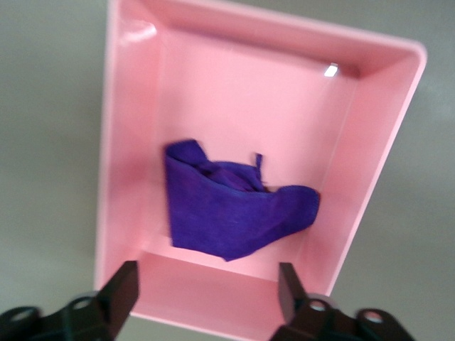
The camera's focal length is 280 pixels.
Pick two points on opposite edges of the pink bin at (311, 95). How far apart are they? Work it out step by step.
Physical size ~ 24.5 cm
Edges: (101, 143), (368, 199)
Apparent size = sqrt((368 - 101)**2 + (199 - 143)**2) = 273 px
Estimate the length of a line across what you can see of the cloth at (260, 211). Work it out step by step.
Physical size ~ 18.7 cm
Edges: (167, 191), (312, 222)
Apparent size = sqrt((312 - 167)**2 + (222 - 191)**2) = 148 px
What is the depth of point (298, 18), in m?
0.287
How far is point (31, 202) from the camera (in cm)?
39.0
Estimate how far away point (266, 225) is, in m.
0.336
